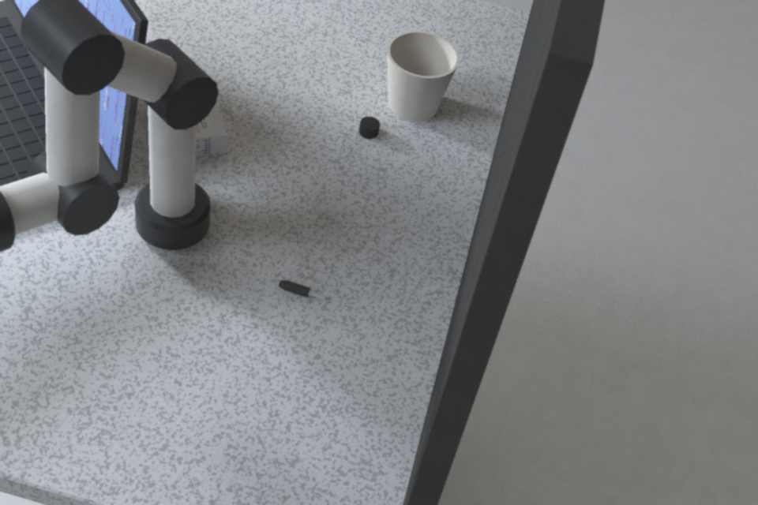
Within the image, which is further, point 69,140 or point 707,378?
point 707,378

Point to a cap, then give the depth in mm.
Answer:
(369, 127), 1261 mm

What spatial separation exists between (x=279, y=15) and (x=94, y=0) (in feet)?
1.086

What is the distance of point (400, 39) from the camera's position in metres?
1.279

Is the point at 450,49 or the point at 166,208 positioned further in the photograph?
the point at 450,49

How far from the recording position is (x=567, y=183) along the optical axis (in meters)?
2.625

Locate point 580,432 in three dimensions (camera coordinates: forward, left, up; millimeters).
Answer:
(2175, -387, -346)

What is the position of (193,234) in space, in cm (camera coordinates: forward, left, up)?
(111.7, 18.2, 1.8)

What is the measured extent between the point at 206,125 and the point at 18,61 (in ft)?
0.761

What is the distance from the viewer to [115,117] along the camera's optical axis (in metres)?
1.127

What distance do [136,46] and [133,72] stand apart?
2.3 centimetres

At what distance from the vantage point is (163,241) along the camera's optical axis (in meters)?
1.112

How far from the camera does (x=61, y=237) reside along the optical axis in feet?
3.669

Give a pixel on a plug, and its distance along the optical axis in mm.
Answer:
(298, 289), 1103 mm

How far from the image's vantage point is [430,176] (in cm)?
124.3

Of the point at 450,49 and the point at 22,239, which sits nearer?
the point at 22,239

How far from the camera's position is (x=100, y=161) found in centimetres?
117.6

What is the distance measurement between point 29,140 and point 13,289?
18.8 centimetres

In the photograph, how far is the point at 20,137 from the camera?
1181 millimetres
